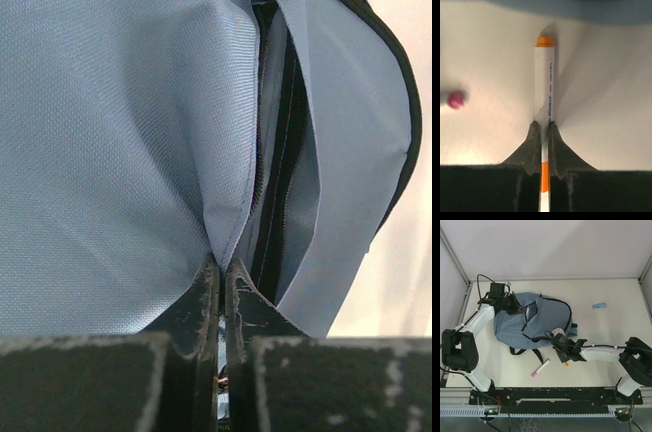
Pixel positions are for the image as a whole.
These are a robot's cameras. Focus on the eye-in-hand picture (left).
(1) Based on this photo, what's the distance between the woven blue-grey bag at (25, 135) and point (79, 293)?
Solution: 84 millimeters
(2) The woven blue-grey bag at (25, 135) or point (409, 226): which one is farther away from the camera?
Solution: point (409, 226)
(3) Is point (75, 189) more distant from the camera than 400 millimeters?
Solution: nope
